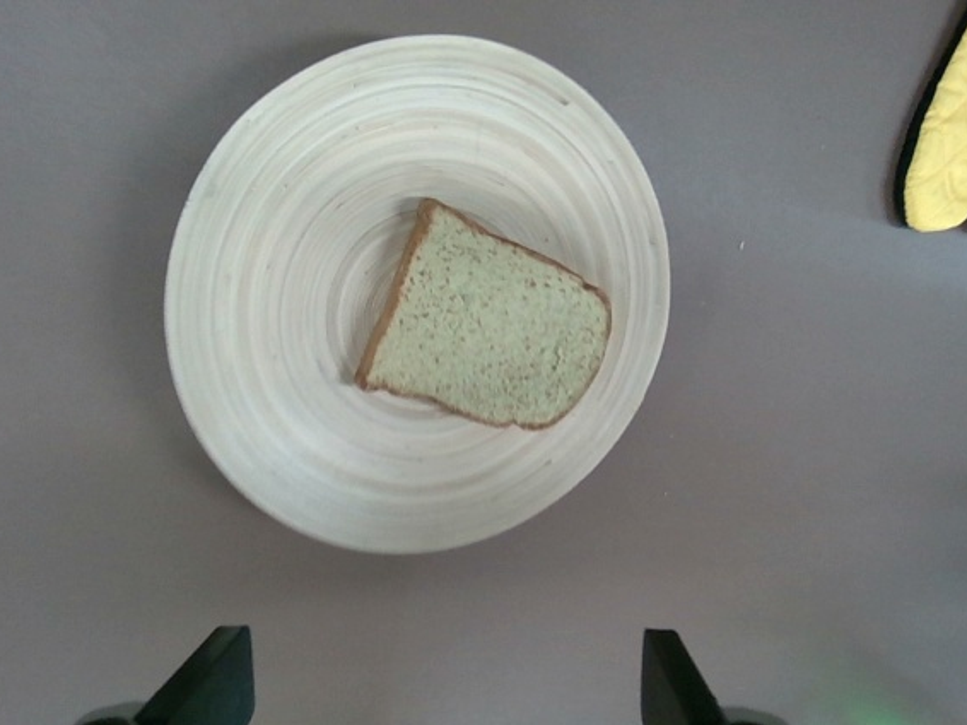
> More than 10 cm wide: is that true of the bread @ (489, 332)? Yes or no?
Yes.
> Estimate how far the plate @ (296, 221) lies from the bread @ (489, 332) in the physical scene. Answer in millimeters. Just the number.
127
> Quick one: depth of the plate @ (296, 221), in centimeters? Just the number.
35.3
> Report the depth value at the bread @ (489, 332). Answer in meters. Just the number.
0.405
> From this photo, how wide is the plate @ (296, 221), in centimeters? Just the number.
29.5
